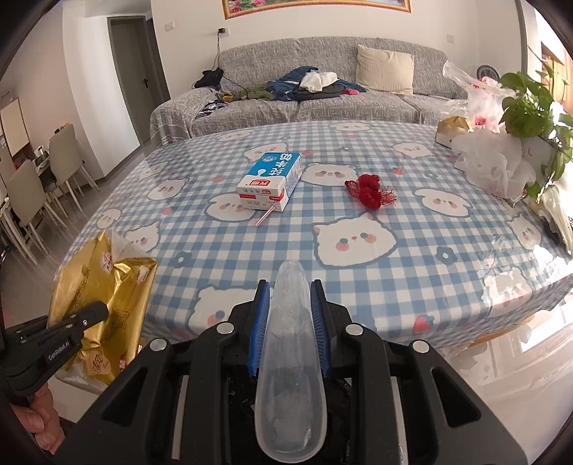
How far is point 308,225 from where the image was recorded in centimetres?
29.2

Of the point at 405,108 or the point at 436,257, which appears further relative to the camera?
the point at 405,108

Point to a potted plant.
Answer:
(530, 107)

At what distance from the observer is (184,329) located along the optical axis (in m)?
0.209

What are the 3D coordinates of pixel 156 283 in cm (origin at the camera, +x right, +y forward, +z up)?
(-17.9, 24.7, -6.7)

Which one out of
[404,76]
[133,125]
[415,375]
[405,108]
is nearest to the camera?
[415,375]

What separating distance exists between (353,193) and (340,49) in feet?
5.317

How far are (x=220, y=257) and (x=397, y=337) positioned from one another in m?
0.226

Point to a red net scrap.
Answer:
(371, 193)

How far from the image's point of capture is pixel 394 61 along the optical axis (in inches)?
43.02

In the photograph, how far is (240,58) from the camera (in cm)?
129.6

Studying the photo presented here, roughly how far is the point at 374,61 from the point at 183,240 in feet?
5.458

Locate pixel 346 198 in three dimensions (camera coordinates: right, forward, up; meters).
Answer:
(0.081, 0.324, 0.052)

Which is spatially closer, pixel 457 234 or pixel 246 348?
pixel 246 348

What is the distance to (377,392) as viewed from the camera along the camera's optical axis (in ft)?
0.144

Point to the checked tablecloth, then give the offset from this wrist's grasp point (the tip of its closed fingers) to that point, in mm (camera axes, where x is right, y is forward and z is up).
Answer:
(412, 233), offset (157, 131, 36)

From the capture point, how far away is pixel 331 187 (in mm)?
348

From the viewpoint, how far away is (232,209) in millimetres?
336

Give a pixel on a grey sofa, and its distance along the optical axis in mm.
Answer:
(322, 104), 996 mm

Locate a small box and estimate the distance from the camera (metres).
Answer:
(453, 131), 0.401 metres

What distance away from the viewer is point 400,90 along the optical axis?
3.913 ft

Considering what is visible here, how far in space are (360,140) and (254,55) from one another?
1.472 metres
